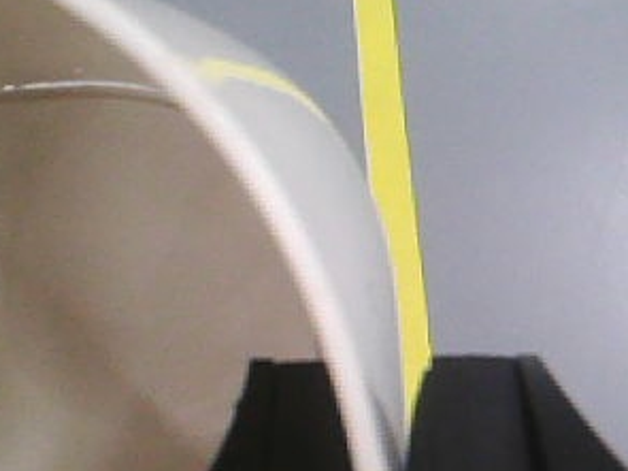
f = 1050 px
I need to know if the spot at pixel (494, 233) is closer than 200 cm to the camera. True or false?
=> true
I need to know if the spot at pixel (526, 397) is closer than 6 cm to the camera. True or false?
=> false
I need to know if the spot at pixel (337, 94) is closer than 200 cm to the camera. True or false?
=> true
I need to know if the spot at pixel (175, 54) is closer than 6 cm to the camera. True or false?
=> false
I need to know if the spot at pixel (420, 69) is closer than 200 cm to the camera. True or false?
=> true
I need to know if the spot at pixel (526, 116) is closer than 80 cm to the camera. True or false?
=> false
